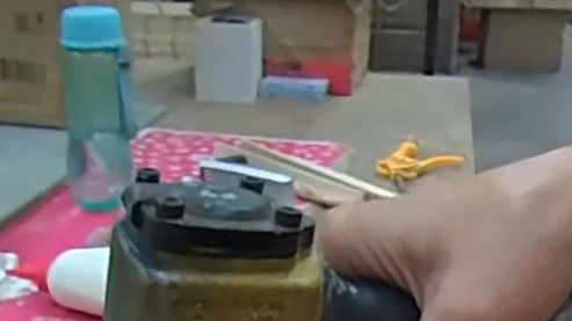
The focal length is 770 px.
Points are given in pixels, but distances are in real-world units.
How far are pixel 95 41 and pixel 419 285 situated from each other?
665mm

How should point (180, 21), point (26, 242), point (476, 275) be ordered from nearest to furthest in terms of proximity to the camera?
1. point (476, 275)
2. point (26, 242)
3. point (180, 21)

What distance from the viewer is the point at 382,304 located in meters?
0.26

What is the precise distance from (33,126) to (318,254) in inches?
41.30

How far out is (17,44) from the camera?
3.825 feet

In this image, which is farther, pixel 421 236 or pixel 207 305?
pixel 421 236

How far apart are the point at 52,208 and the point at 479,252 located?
0.72 m

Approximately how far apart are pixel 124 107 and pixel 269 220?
69.7 centimetres

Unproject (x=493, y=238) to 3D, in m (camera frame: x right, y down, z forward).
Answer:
(0.066, 0.025, 0.251)

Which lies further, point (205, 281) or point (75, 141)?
point (75, 141)

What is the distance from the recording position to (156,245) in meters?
0.22

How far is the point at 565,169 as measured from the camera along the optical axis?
271 millimetres

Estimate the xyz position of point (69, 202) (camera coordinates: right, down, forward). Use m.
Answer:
(-0.258, 0.050, 0.909)

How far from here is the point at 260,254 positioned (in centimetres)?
22.5

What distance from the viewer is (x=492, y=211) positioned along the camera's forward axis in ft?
0.84

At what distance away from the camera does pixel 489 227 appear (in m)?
0.25

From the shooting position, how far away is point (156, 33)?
256.5cm

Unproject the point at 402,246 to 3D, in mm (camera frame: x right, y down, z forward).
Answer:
(39, 29, 264)

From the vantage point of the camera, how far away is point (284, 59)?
1510mm

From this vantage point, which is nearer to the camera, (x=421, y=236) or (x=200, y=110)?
(x=421, y=236)

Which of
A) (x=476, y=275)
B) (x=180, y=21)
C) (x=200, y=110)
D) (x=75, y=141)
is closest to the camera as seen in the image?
(x=476, y=275)

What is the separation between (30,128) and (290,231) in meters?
1.04

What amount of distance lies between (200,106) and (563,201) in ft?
3.98
